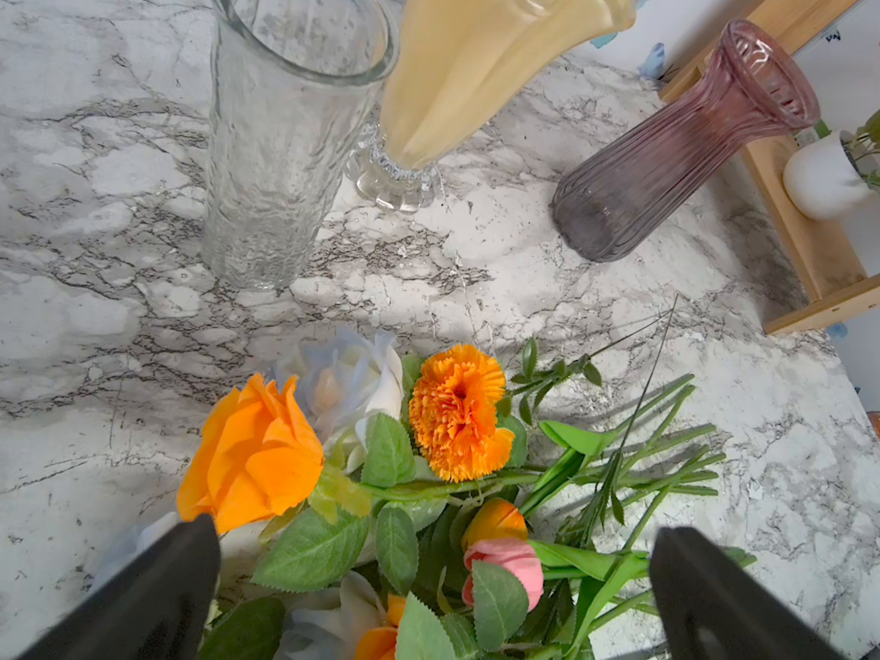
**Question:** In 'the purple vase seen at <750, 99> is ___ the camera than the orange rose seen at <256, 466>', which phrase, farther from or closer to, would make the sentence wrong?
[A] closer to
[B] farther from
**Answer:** [A] closer to

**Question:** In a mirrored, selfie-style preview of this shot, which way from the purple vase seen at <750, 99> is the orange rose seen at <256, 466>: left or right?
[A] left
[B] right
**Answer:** [B] right

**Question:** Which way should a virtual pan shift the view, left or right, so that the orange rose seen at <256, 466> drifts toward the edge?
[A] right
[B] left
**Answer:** [A] right

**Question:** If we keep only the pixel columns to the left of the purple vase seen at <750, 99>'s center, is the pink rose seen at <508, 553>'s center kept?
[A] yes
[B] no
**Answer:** [A] yes

